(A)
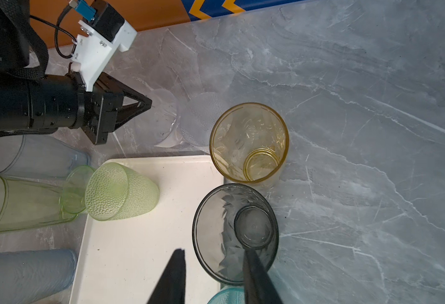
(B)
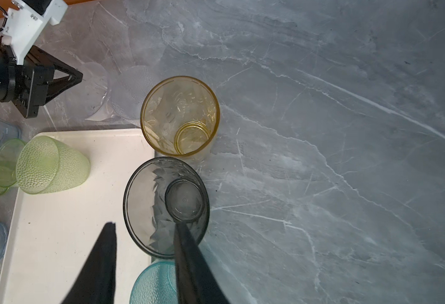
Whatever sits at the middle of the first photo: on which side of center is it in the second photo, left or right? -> left
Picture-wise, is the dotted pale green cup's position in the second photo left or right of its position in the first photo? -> left
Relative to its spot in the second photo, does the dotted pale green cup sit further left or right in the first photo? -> right
